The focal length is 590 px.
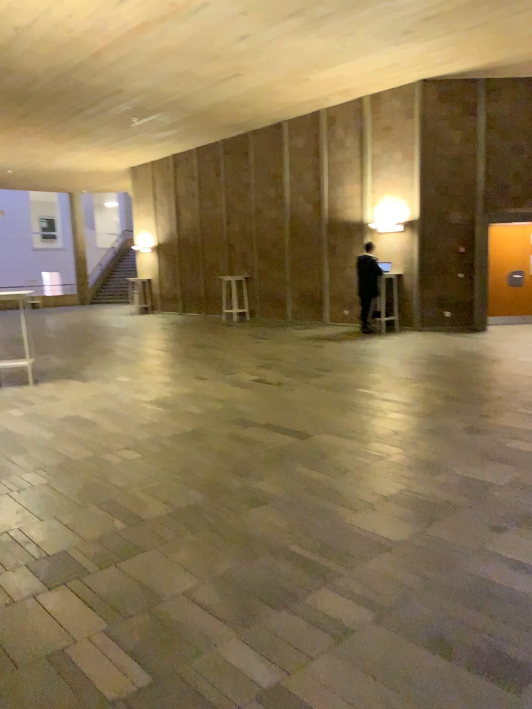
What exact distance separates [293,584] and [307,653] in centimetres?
48

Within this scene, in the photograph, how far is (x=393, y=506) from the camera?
345 centimetres

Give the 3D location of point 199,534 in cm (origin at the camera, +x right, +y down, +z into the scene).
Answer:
(-35, 101, 316)

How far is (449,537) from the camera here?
3059 millimetres

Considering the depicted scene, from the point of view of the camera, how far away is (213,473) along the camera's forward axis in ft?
13.4

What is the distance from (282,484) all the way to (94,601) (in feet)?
5.06

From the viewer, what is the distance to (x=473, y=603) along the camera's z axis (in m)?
2.46

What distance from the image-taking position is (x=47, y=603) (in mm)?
2564

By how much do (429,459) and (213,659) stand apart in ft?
8.25

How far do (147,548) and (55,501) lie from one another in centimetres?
95

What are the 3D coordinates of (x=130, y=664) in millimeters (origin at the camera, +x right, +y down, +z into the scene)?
(-485, 1146, 2125)

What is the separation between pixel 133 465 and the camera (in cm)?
433

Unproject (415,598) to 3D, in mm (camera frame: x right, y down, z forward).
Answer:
(638, 1065, 2496)

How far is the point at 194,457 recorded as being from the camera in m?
4.48

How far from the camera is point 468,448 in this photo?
4445 mm

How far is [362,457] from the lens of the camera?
4.34 metres

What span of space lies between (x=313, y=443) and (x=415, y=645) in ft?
8.47
